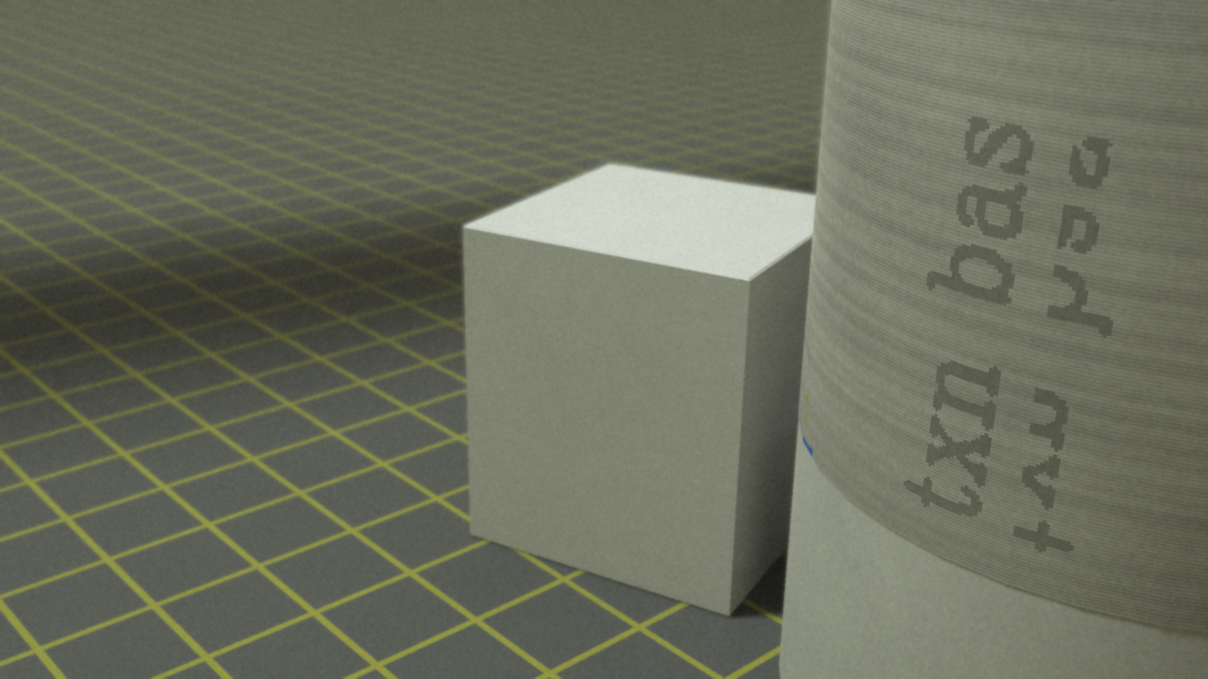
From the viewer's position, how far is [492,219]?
0.669 ft

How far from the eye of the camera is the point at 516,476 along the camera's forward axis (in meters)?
0.212

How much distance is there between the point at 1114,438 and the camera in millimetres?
125

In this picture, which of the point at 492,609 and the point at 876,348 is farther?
the point at 492,609

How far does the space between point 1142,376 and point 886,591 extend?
0.136 feet

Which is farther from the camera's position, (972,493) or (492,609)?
(492,609)

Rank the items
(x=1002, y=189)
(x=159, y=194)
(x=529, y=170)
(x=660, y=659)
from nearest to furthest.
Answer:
(x=1002, y=189) < (x=660, y=659) < (x=159, y=194) < (x=529, y=170)

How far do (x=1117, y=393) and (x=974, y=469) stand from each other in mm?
18

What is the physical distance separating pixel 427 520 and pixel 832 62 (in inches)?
4.52

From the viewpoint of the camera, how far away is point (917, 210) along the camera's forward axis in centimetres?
13.3

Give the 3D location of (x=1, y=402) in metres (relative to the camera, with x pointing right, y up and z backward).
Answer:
(-0.125, -0.013, -0.268)

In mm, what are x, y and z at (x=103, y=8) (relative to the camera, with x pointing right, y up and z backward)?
(-317, 209, -818)

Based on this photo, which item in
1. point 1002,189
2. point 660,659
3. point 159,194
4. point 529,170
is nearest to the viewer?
point 1002,189

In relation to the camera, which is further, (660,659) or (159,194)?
(159,194)

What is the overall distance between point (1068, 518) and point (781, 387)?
7.4cm

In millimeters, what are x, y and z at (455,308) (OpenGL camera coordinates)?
(-37, 8, -324)

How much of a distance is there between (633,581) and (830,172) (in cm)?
8.3

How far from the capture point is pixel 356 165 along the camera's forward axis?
458mm

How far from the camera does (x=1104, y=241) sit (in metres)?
0.120

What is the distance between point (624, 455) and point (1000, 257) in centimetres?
8.5

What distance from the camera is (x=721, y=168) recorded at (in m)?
0.463

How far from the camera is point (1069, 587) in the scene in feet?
0.433

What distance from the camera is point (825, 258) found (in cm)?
15.4
